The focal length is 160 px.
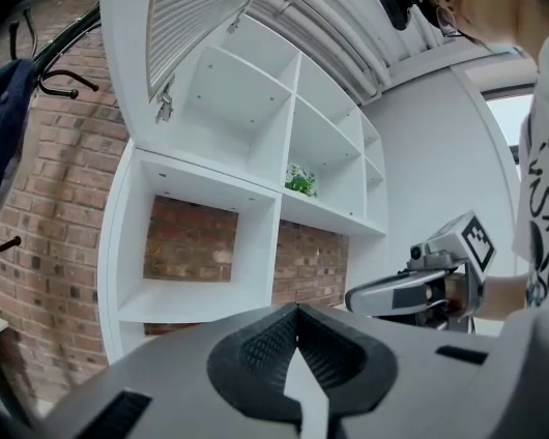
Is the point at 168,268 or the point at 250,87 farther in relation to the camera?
the point at 168,268

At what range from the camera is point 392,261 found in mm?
894

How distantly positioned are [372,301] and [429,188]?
1171mm

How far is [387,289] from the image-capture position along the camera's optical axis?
11.4cm

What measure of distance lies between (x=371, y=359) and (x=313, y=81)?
897mm

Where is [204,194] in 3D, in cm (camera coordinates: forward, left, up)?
(35.5, 16.3, 5.9)

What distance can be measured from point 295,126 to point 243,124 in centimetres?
19.5

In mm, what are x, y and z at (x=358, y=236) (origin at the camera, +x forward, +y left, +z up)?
(851, -504, -101)

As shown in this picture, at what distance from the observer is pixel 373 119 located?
1.204 metres

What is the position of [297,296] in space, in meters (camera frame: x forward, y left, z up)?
(0.725, -0.111, -0.388)

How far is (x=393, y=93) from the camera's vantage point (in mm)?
1030

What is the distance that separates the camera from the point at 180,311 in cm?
23.1

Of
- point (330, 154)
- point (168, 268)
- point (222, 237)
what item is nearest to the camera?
point (168, 268)

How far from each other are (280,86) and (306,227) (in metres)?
0.616

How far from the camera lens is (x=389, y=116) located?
1053mm

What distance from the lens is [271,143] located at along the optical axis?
41.8 cm

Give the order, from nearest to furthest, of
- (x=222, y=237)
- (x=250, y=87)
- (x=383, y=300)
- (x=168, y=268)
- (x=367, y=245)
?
1. (x=383, y=300)
2. (x=250, y=87)
3. (x=168, y=268)
4. (x=222, y=237)
5. (x=367, y=245)

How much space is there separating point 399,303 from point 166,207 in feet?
1.972

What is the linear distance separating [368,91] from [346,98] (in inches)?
30.97

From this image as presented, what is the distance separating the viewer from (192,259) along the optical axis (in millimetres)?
499

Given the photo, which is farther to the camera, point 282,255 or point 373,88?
point 373,88

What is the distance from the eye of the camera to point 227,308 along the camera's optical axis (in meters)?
0.280

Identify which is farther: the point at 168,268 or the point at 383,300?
the point at 168,268
